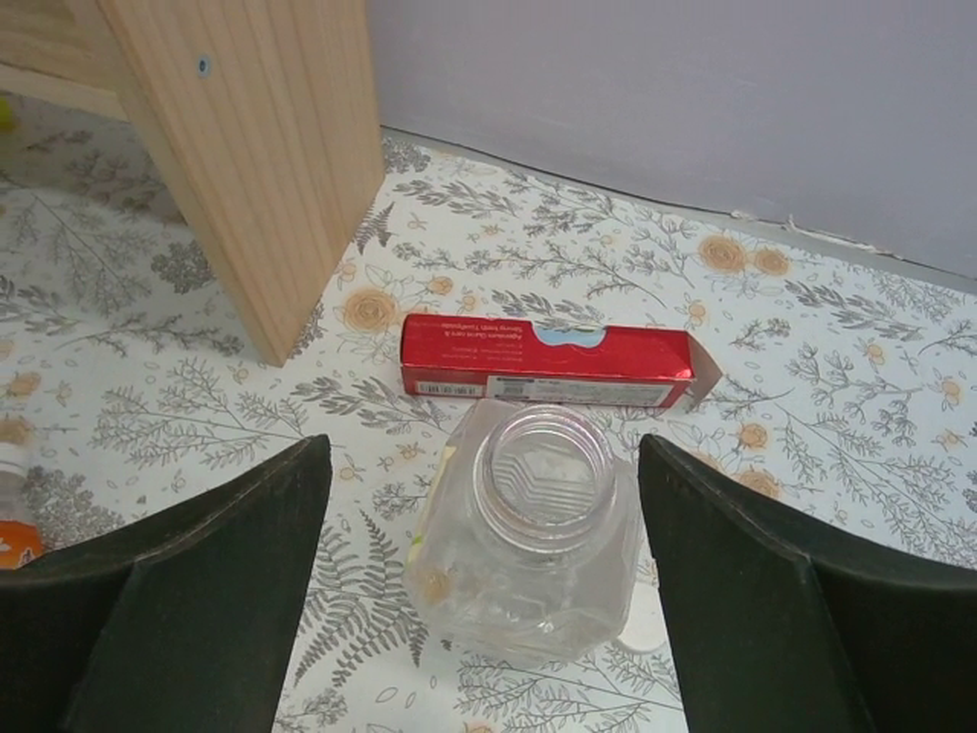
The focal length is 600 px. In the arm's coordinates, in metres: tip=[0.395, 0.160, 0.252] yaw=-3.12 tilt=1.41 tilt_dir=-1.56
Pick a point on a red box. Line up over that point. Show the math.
Red box: pixel (452, 355)
Spot straight below the gripper: (481, 475)
Error right in the picture ≈ -0.014 m
Error up in the picture ≈ 0.144 m
Picture right, in the arm's axes = (cos(yaw), sin(yaw)) = (cos(-3.12), sin(-3.12)) = (-1.000, -0.022)
Picture up, in the arm's axes = (-sin(yaw), cos(yaw)) = (0.022, -1.000)
Move = error right × picture right + error up × picture up = -0.014 × (-1.000, -0.022) + 0.144 × (0.022, -1.000) = (0.017, -0.144) m
Target = tip + move = (0.395, 0.160) + (0.017, -0.144) = (0.412, 0.016) m
Length of the move = √(0.017² + (-0.144)²) = 0.145 m
Lined up before the move (within 0.02 m)? 0.145 ≥ 0.02, so no
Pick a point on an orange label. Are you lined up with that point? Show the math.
Orange label: pixel (22, 545)
Spot straight below the gripper: (481, 475)
Error right in the picture ≈ -0.243 m
Error up in the picture ≈ 0.023 m, ignoring height (the point only appears below the landing spot because of the viewpoint)
Picture right, in the arm's axes = (cos(yaw), sin(yaw)) = (cos(-3.12), sin(-3.12)) = (-1.000, -0.022)
Picture up, in the arm's axes = (-sin(yaw), cos(yaw)) = (0.022, -1.000)
Move = error right × picture right + error up × picture up = -0.243 × (-1.000, -0.022) + 0.023 × (0.022, -1.000) = (0.244, -0.018) m
Target = tip + move = (0.395, 0.160) + (0.244, -0.018) = (0.639, 0.142) m
Length of the move = √(0.244² + (-0.018)²) = 0.245 m
Lined up (within 0.02 m)? 0.245 ≥ 0.02, so no
